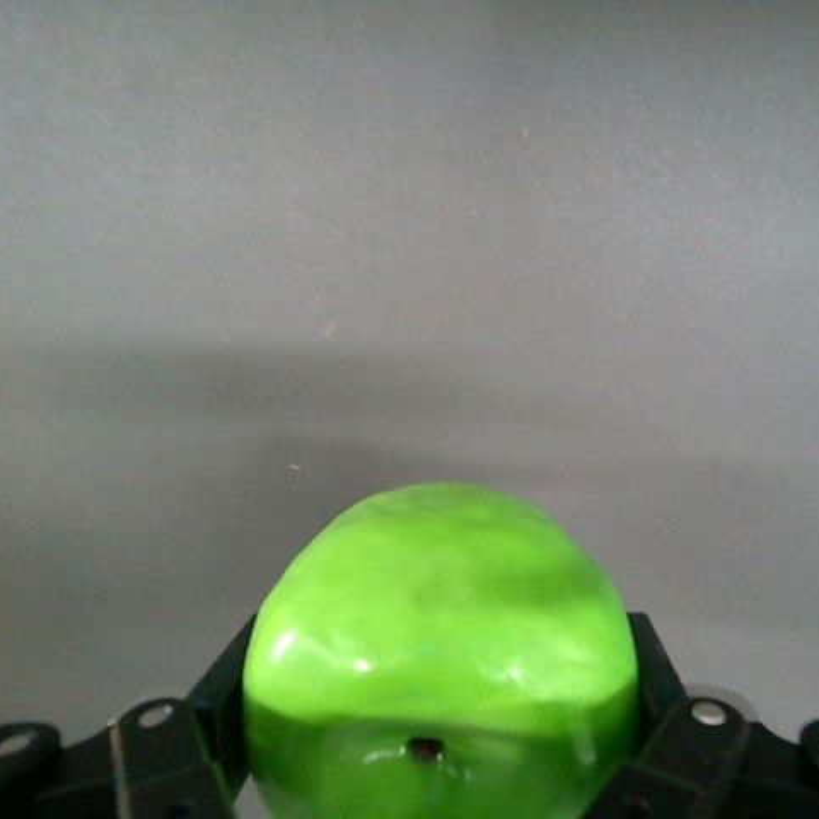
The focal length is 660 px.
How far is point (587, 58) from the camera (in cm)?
25.2
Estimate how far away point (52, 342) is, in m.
0.282
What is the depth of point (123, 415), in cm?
29.0
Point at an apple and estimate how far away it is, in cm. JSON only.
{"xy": [439, 664], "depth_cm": 12.1}
